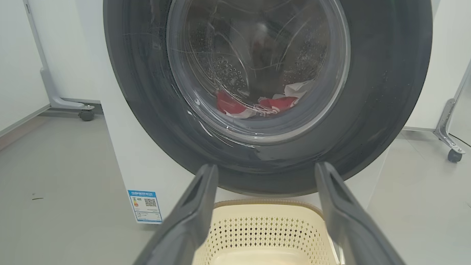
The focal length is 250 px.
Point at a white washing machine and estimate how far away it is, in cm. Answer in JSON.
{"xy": [258, 43], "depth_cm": 44.9}
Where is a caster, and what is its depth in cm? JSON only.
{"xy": [454, 157], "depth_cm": 103.0}
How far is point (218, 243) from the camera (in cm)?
55.2
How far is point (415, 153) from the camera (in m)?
1.078
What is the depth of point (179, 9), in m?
0.380
